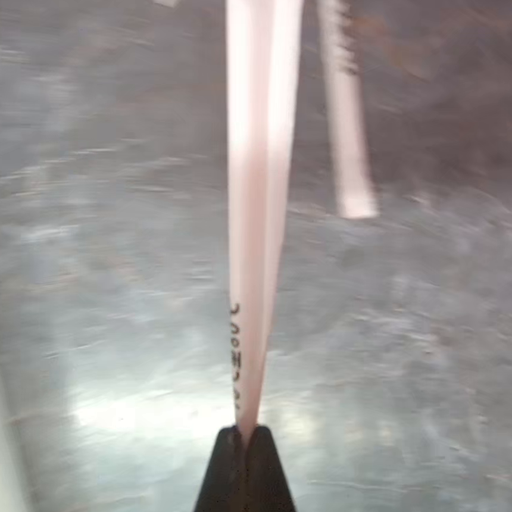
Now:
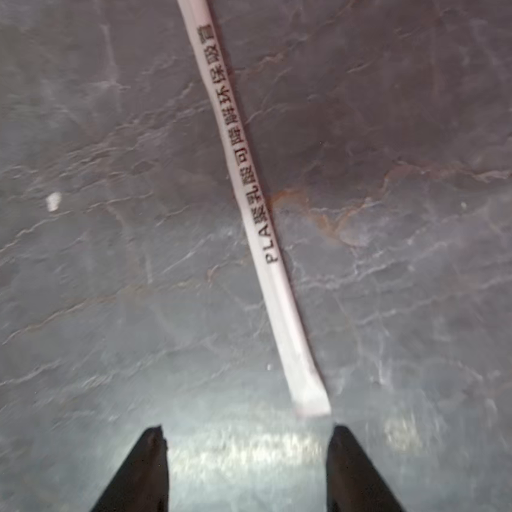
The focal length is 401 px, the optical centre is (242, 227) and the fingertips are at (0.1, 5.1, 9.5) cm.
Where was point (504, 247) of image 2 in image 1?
out of view
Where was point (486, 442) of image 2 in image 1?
[502, 270]
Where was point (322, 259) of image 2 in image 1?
[388, 84]
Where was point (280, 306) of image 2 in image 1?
[349, 113]
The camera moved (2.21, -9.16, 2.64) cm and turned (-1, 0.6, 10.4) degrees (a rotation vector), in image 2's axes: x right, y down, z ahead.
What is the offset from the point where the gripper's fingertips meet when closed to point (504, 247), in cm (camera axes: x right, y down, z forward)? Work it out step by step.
Same point in image 1: out of view, so can't triangulate
Depth by eye ≈ 16.1 cm
Right of the camera = (x − centre x) × depth ÷ focal length = (504 − 242) × 16.1 ÷ 401 = 10.5 cm
Down from the camera = (y − centre y) × depth ÷ focal length = (247 − 227) × 16.1 ÷ 401 = 0.8 cm
From the fingertips = (right, down, depth) − fingertips = (10.5, 0.8, 16.1) − (0.1, 5.1, 9.5) = (10.4, -4.3, 6.6) cm
Between the fingers? no
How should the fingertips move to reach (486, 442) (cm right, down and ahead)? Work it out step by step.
Same point in image 1: (502, 270)
Lens distortion: small
With the camera's turn undone = (502, 270) rotated by (1, -0.6, -10.4) degrees = (499, 216)
Shift in y = 216 − 442 = -226 px
Pixels from centre = 216 − 227 = -11 px
Depth = (focal length × move down − pixels from centre × move ahead) ÷ shift = (401 × (-9.16) − (-11) × 2.64) ÷ (-226) = (-3673.16 − (-29.04)) ÷ (-226) = -3644.12 ÷ (-226) = 16.1 cm
Right of the camera ≈ 9.8 cm
Down from the camera ≈ 8.1 cm
From the fingertips = (right, down, depth) − fingertips = (9.8, 8.1, 16.1) − (0.1, 5.1, 9.5) = (9.7, 3.0, 6.6) cm
Between the fingers? no
